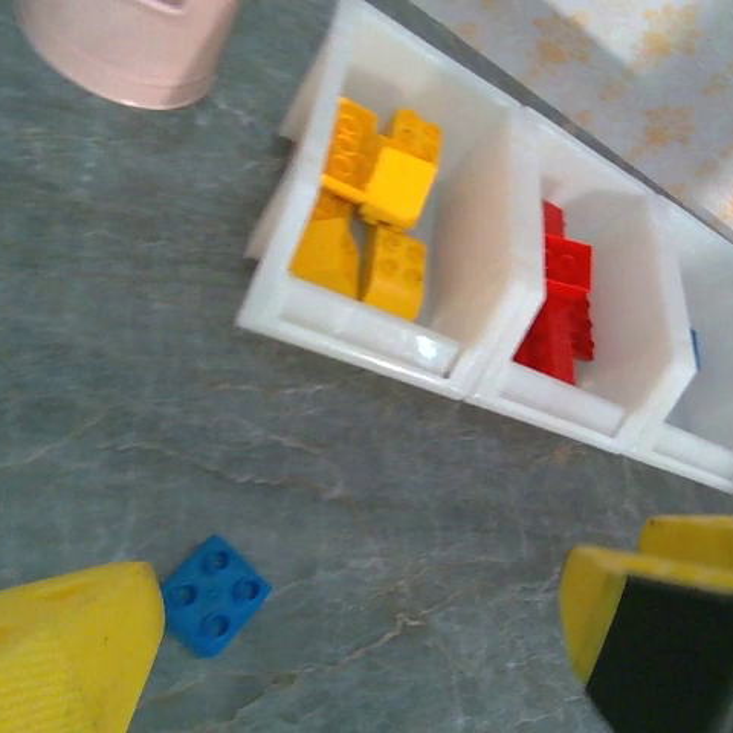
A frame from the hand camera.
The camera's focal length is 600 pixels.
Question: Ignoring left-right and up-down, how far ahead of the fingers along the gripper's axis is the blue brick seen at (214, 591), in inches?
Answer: About 3.6 inches along the axis.

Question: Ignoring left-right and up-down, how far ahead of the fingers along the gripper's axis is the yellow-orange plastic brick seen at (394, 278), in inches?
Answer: About 9.6 inches along the axis.

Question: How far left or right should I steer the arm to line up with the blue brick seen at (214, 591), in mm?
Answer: That's 87 millimetres to the left.

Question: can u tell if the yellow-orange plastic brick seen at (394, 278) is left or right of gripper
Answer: It's left for the yellow-orange plastic brick seen at (394, 278).

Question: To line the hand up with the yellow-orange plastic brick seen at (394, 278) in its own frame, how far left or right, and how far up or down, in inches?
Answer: In the gripper's own frame, pointing the fingers straight at the yellow-orange plastic brick seen at (394, 278) calls for a shift of 1.2 inches to the left and 1.0 inches down.

